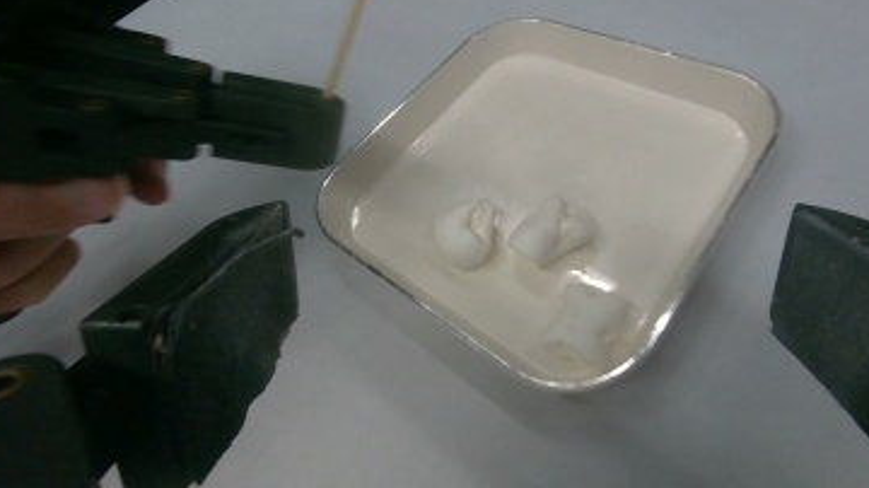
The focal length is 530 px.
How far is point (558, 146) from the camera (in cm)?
23.2
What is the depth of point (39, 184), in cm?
14.3
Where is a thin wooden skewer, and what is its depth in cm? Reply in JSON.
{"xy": [358, 6], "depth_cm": 35.0}
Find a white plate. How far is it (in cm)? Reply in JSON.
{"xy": [563, 112], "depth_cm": 24.4}
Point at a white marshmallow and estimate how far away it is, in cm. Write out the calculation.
Location: (464, 228)
Edge pixels: (464, 204), (464, 269)
Size in the image = 269 - 204 = 65 px
True size ≈ 2.5 cm
Distance = focal length × true size / size in the image = 530 × 2.5 / 65 = 20.4 cm
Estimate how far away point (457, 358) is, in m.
0.186
